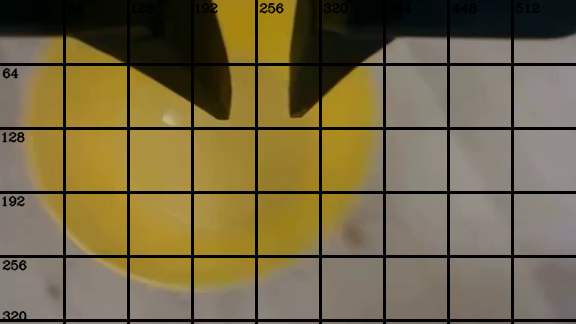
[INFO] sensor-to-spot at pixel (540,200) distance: 162 millimeters.
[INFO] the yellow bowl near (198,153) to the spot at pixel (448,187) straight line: 121 millimeters.
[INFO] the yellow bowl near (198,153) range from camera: 153 millimeters.
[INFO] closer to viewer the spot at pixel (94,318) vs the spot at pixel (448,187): The spot at pixel (94,318).
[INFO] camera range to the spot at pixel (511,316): 149 millimeters.
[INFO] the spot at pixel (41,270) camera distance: 140 millimeters.
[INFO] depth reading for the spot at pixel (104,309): 138 millimeters.
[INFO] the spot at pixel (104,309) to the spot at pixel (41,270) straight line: 31 millimeters.
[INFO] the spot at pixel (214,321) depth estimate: 141 millimeters.
